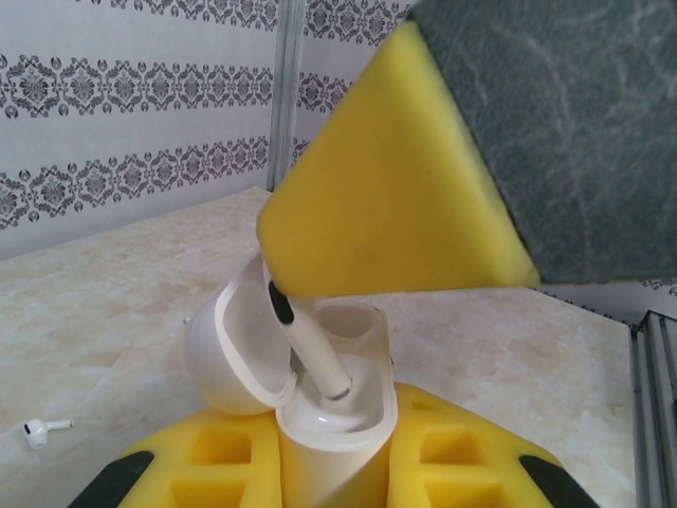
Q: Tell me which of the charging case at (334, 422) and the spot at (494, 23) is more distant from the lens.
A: the charging case at (334, 422)
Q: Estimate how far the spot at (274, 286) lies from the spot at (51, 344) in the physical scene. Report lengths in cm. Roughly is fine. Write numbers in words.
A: forty-three centimetres
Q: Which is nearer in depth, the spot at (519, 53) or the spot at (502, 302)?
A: the spot at (519, 53)
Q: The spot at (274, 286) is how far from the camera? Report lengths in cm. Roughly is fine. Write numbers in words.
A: seven centimetres
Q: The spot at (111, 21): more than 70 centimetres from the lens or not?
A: no
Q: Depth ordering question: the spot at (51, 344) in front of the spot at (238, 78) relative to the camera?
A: yes
